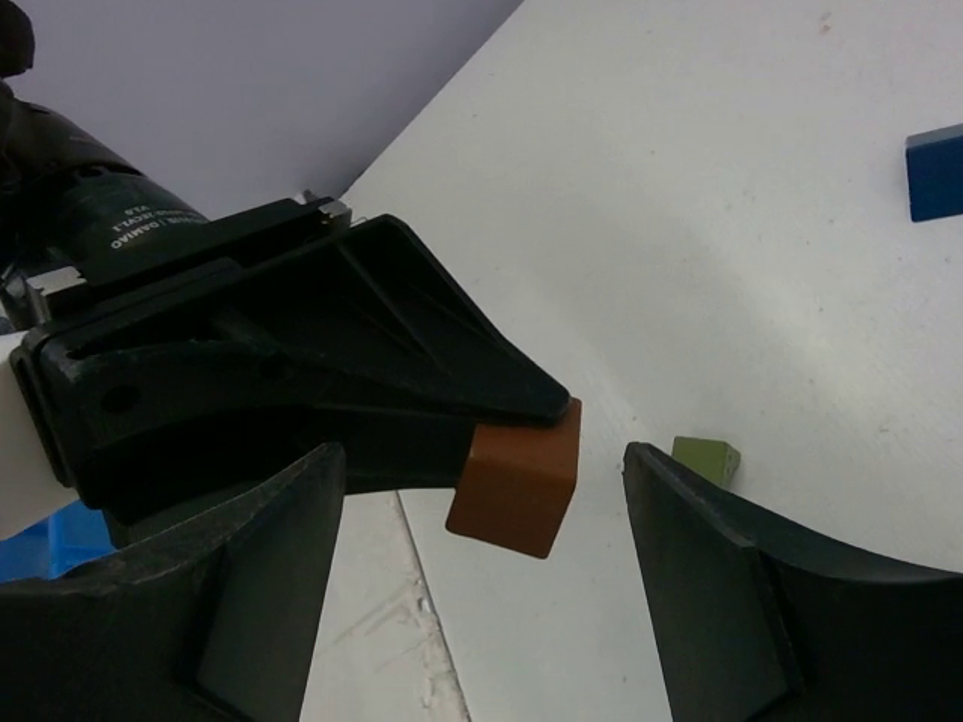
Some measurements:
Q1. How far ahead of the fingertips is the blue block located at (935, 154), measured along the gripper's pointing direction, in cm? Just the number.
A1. 20.8

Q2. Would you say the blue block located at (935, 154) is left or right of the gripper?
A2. right

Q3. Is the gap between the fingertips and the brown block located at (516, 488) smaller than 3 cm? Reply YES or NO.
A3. YES

